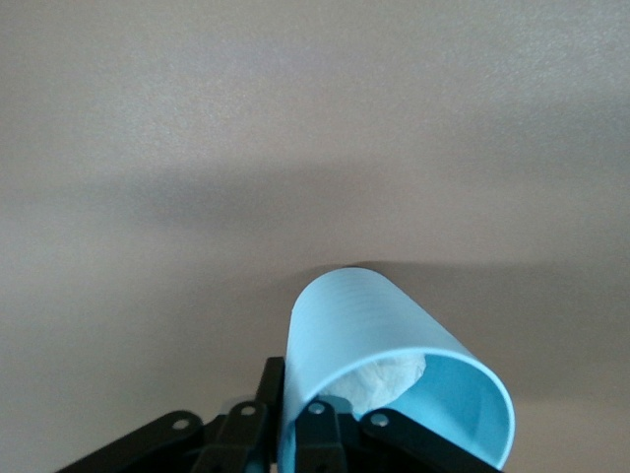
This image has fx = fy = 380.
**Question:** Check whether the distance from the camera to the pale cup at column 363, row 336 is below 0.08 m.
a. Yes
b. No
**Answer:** b.

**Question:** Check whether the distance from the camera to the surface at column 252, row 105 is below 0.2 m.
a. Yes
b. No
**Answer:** a.

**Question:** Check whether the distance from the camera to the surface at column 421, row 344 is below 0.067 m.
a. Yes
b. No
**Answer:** b.

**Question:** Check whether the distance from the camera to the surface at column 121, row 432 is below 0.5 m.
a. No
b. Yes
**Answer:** b.

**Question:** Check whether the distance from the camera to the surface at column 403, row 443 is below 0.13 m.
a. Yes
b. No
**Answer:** a.

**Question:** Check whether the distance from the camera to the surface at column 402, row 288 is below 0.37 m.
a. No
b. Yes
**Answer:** b.

